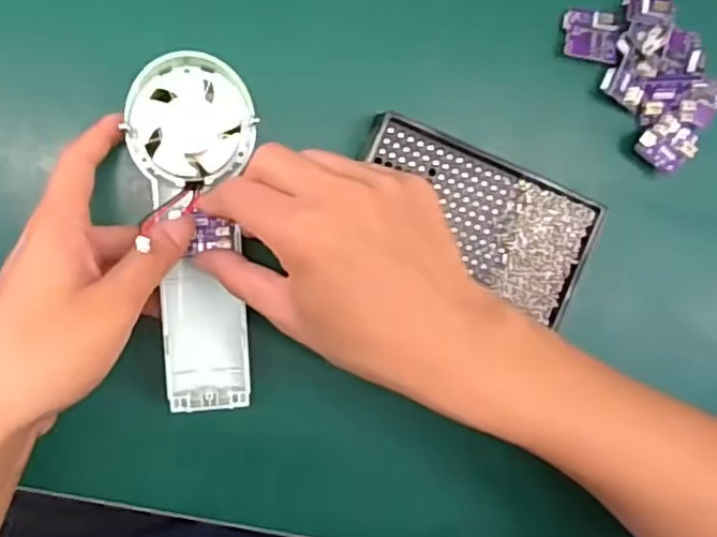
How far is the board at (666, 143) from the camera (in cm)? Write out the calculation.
Opposite edges: (689, 124), (653, 169)
Actual size ≈ 3.2 cm
Size in the image = √((689 - 653)² + (169 - 124)²) = 58 px
Focal length ≈ 660 px
Distance from the camera = focal length × actual size / size in the image = 660 × 3.2 / 58 = 36.4 cm
